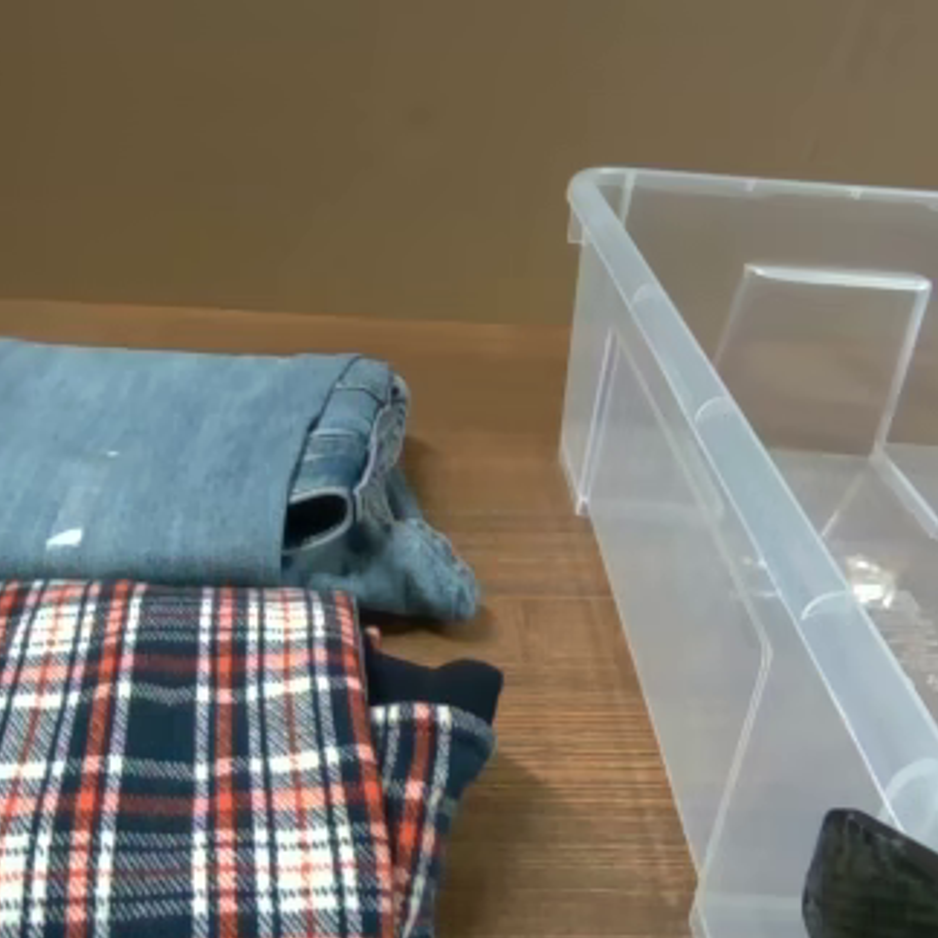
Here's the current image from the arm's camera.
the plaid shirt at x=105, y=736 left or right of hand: left
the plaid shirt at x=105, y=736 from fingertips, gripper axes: left: 6.9 centimetres / down: 9.2 centimetres / forward: 13.2 centimetres
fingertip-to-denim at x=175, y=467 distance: 28.3 centimetres
